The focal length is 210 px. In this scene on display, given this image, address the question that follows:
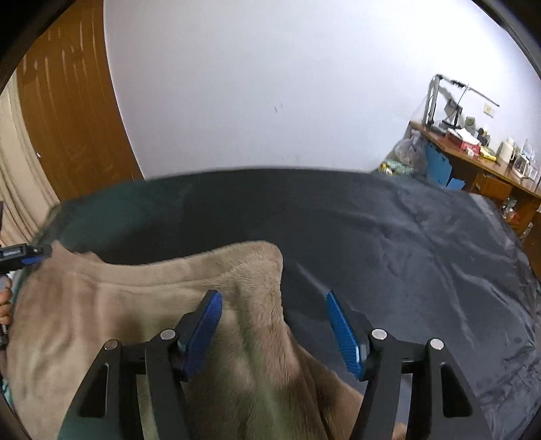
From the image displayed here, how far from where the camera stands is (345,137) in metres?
1.200

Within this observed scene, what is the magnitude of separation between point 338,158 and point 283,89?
0.593 meters

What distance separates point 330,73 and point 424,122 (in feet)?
2.268

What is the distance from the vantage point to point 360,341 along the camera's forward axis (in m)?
0.073

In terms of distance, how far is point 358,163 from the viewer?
51.87 inches

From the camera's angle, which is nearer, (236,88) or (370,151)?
(236,88)

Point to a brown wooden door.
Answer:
(74, 112)

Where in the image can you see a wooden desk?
[473,162]

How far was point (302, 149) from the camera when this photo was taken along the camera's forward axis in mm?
1292

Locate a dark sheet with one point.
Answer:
(388,237)

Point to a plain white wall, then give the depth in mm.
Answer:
[270, 84], 999 mm

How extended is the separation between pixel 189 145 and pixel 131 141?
22.34 inches

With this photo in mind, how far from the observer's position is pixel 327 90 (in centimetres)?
99.4

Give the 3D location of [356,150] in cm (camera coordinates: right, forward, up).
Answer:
(54.0, 125.1, 57.6)

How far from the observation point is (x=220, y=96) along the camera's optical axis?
3.494 ft

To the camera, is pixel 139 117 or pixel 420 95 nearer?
pixel 420 95

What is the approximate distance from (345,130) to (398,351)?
54.04 inches

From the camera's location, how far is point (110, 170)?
119.7 cm

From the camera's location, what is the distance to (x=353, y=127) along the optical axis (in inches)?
45.00

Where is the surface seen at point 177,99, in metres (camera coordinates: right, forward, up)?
(-0.649, 1.066, 0.908)
